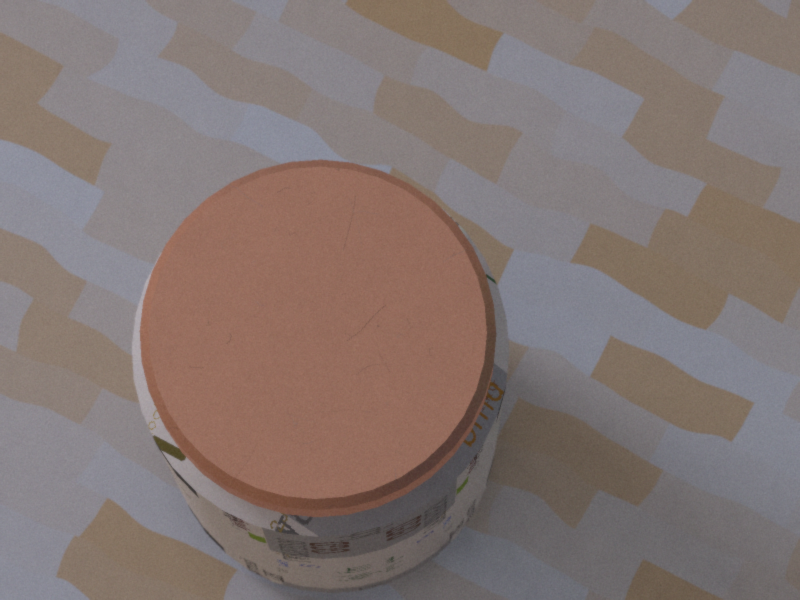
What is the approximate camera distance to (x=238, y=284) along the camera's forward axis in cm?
65.2

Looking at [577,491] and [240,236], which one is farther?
[577,491]

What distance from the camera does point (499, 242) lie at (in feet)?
2.60

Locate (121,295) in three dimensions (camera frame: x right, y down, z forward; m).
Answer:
(-0.070, -0.001, 0.791)

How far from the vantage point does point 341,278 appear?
0.65 metres

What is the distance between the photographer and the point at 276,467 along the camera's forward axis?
644 mm

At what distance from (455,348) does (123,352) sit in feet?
0.53

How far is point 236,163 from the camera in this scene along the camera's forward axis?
2.616 feet

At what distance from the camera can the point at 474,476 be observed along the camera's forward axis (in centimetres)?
70.1

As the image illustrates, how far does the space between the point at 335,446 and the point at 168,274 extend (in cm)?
5.0

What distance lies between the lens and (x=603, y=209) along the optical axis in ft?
2.61

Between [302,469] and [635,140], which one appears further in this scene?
[635,140]

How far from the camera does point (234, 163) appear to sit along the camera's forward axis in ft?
2.62

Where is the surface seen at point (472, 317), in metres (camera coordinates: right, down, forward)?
(0.015, 0.004, 0.650)

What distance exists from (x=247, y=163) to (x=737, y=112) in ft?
0.41

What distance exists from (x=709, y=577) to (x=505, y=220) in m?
0.10

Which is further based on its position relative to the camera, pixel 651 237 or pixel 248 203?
pixel 651 237
